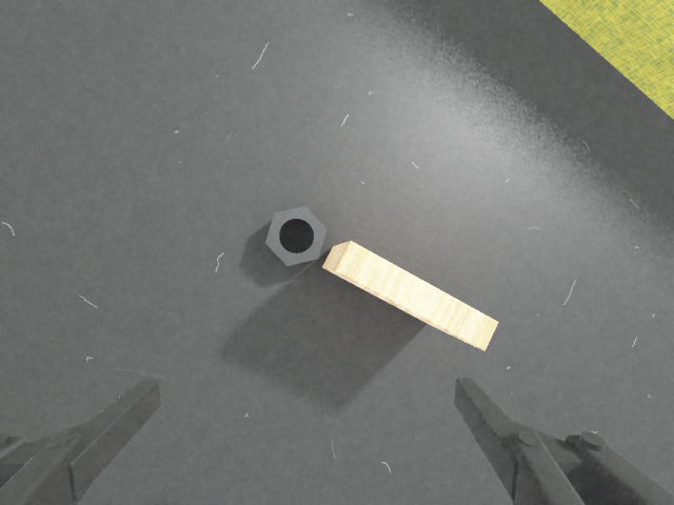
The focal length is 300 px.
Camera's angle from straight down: 8°
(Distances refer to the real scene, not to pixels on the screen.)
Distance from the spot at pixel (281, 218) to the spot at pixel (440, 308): 0.119 m
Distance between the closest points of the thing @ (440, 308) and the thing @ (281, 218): 0.007 m
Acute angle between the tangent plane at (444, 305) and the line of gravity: 90°
